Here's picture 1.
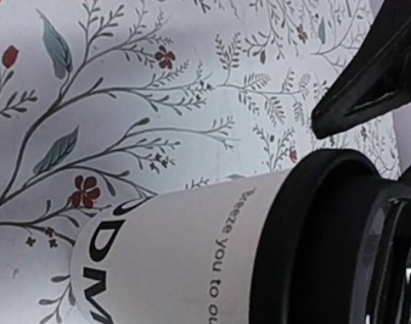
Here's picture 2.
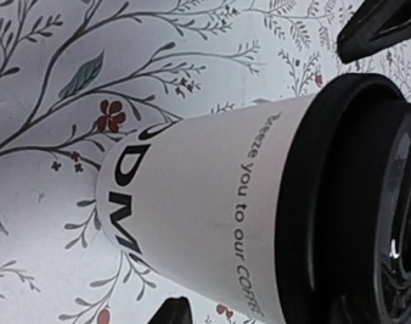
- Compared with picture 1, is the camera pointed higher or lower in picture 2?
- Lower
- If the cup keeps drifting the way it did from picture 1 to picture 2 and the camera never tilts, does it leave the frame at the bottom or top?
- Top
